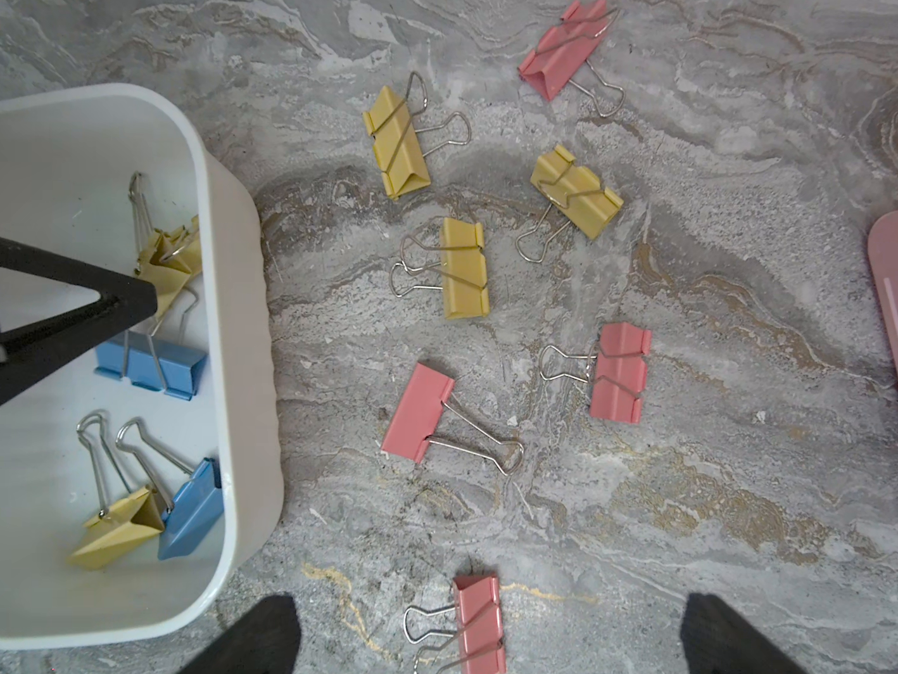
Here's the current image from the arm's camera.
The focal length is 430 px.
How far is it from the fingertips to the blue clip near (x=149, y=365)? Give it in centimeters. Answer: 26.2 centimetres.
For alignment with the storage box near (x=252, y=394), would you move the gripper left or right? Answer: Left.
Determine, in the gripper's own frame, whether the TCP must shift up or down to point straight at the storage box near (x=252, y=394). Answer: Down.
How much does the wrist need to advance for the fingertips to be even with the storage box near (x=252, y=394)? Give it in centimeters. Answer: 13.5 centimetres.
